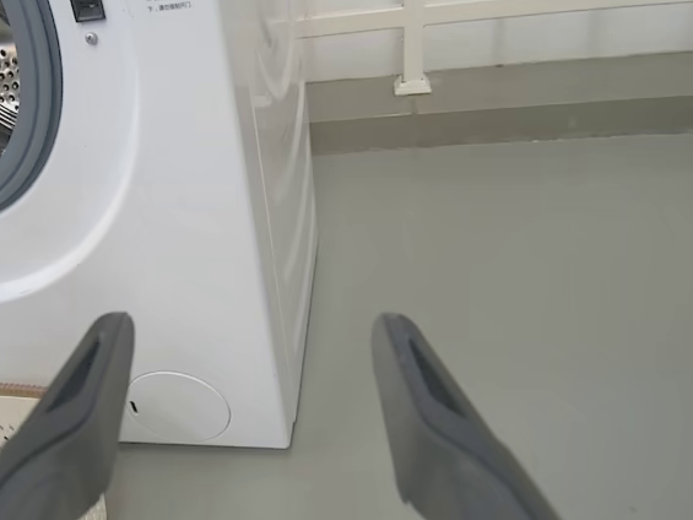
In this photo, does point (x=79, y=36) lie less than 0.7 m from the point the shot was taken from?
Yes.
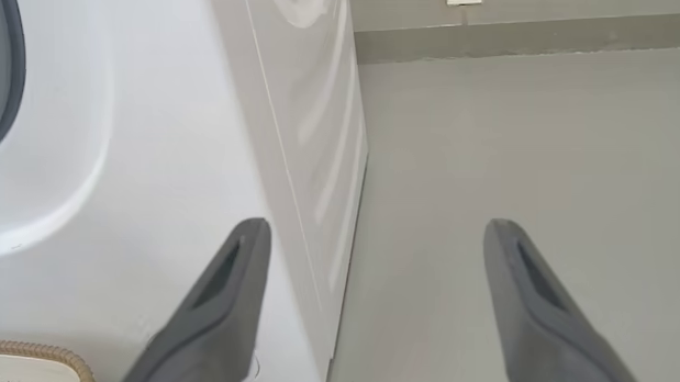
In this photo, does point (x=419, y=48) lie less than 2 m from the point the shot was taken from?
Yes.
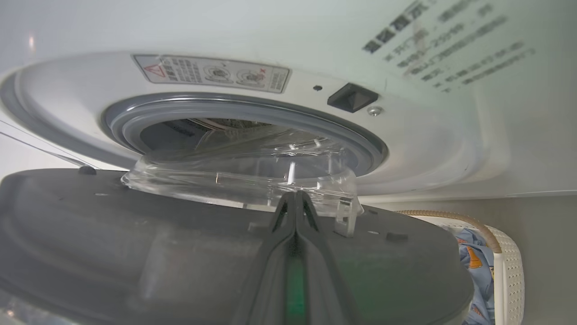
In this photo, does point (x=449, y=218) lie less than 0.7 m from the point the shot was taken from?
Yes.
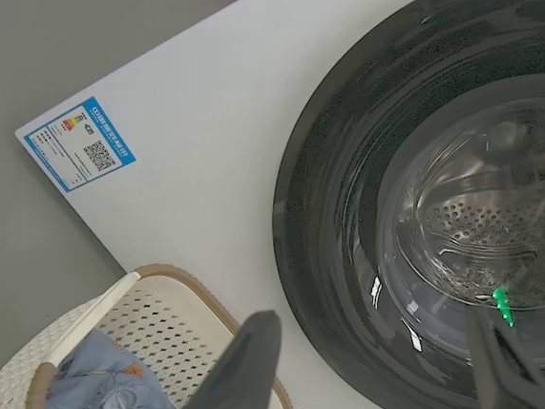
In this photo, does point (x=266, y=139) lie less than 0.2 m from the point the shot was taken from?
No.
